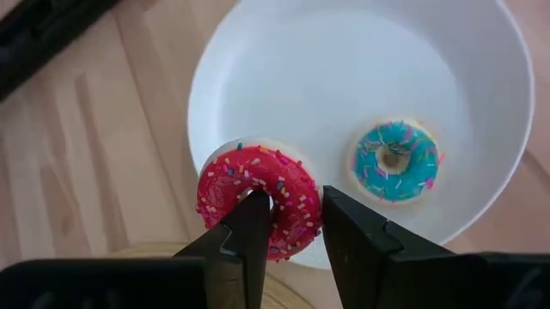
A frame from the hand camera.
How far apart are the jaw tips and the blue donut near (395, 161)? The distance from the fingertips to the blue donut near (395, 161) is 7.2 centimetres.
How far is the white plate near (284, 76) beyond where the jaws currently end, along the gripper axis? The fingertips would draw even with the white plate near (284, 76) after a forward move of 11.0 centimetres.
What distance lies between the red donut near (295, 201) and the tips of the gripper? The red donut near (295, 201) lies roughly 1.5 centimetres from the fingertips.
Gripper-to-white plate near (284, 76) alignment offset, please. In the wrist camera view, aligning the jaws with the white plate near (284, 76) takes a move of 0.3 centimetres to the left and 3.6 centimetres up.
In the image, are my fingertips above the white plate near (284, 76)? No.
